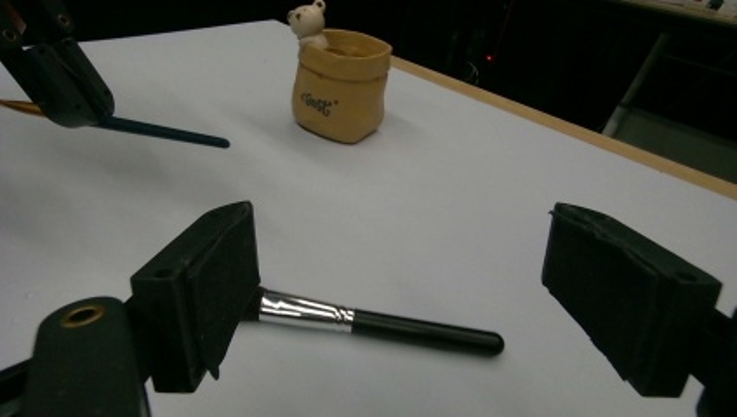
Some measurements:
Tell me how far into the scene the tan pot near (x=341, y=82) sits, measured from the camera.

Approximately 30.0 cm.

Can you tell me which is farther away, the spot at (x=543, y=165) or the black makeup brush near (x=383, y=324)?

The spot at (x=543, y=165) sits farther back.

